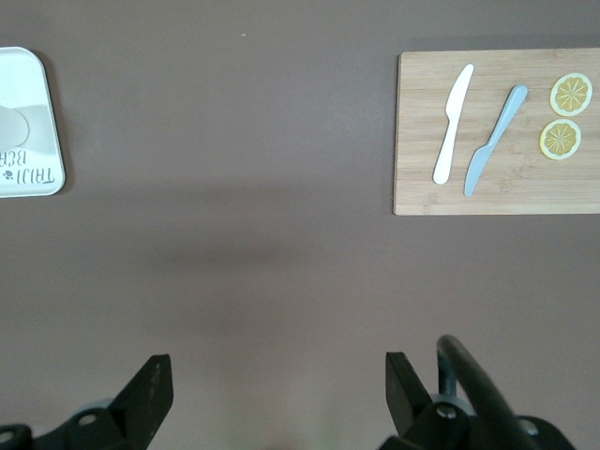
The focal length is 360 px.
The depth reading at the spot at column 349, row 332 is 24.6 in.
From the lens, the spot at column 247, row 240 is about 23.4 in away.
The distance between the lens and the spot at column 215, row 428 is 26.4 in.
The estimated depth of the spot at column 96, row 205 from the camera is 23.2 in.
